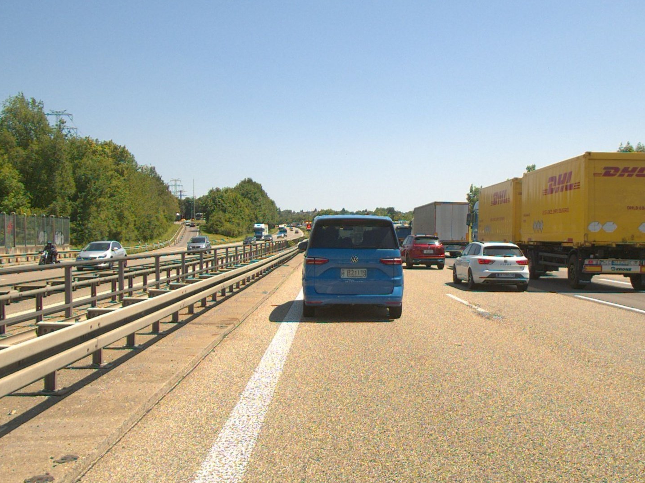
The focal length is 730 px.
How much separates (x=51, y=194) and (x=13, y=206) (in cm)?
634

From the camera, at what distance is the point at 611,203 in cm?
2129

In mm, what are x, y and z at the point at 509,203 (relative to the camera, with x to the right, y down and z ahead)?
(8144, -1600, 31328)

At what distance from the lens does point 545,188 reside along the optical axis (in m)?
26.0

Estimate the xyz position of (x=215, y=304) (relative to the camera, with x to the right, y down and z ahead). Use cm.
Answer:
(-222, 124, 1519)

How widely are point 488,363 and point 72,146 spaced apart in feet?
256

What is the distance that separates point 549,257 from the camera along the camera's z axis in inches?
1081

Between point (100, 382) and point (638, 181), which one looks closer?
point (100, 382)

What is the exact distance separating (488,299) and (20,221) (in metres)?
54.9

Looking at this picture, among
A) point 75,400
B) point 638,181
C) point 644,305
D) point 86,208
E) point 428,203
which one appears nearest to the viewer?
point 75,400

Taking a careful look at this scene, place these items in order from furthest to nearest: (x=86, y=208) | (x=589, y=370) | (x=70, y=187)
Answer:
(x=86, y=208) > (x=70, y=187) > (x=589, y=370)

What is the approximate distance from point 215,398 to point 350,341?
384 centimetres

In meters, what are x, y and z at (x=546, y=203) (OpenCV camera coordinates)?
(8.05, -1.29, 25.87)

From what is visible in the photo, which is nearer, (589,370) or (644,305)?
(589,370)

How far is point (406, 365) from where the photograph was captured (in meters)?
8.46

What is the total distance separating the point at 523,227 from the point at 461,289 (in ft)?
34.6

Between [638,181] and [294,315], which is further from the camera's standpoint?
[638,181]

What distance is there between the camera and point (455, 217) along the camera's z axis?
53.1 meters

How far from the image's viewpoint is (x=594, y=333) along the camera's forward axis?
11.6m

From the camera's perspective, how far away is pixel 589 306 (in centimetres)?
1622

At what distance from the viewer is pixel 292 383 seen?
7.41 meters

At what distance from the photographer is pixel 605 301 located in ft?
57.5

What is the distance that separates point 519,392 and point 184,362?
3.73 meters
